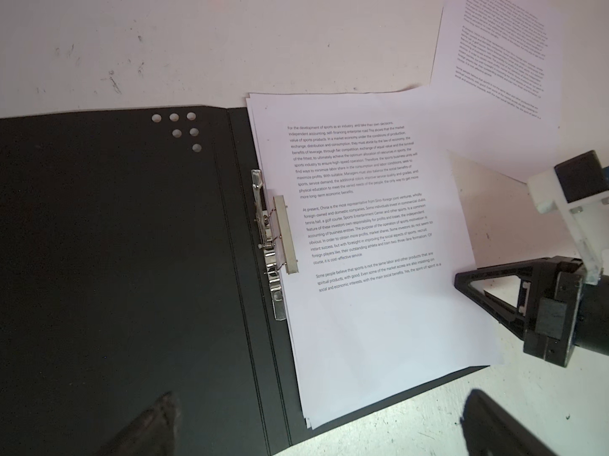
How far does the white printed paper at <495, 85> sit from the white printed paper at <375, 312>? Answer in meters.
0.342m
